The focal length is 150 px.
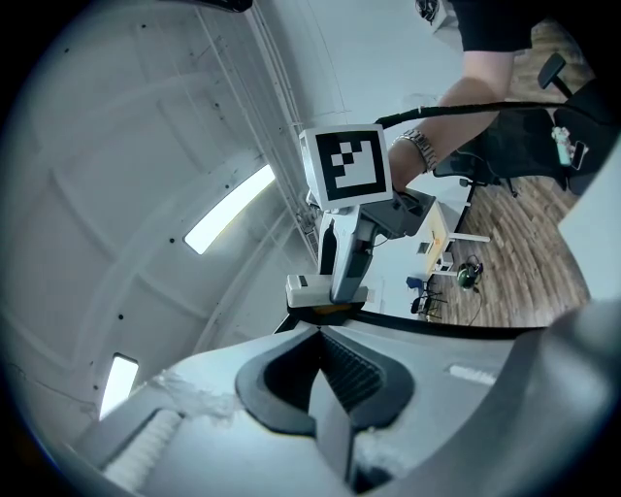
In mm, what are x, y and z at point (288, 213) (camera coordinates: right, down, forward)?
(-531, -778, 2779)

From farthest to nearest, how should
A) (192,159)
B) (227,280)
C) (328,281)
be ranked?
(227,280)
(192,159)
(328,281)

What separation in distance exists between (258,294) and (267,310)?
41.5cm

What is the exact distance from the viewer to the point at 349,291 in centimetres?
17.7

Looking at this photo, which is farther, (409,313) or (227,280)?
(409,313)

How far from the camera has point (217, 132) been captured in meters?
1.53

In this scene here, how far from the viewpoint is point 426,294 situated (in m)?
3.41

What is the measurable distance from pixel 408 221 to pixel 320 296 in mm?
146

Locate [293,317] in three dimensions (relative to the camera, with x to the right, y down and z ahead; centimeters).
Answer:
(-3.0, 8.9, 18.9)

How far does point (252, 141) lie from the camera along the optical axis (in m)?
2.00

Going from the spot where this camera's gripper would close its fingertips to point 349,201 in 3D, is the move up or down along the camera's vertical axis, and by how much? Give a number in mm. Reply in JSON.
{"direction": "up", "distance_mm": 97}

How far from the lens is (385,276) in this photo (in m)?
4.13

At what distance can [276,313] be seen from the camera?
281.9 cm

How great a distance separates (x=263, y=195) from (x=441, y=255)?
12.468 feet

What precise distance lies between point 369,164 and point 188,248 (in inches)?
83.88

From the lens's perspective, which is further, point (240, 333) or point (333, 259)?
point (240, 333)

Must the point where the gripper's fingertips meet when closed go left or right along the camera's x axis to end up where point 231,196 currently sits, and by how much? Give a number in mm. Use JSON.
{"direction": "left", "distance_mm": 735}

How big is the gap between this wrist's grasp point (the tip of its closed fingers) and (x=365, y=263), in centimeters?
8.1

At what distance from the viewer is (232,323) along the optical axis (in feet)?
5.82

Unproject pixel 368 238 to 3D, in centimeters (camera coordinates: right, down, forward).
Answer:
(5.7, -1.6, 15.4)

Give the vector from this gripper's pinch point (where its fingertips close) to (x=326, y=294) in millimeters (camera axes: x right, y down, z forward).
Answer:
(6, 1, 78)

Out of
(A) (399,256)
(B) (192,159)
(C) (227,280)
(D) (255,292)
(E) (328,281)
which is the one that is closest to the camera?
(E) (328,281)

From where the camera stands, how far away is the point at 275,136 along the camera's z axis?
192.5 centimetres

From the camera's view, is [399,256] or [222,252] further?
[399,256]

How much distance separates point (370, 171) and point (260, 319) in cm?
289.5

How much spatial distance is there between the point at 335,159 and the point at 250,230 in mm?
2431

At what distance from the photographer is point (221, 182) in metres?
1.75
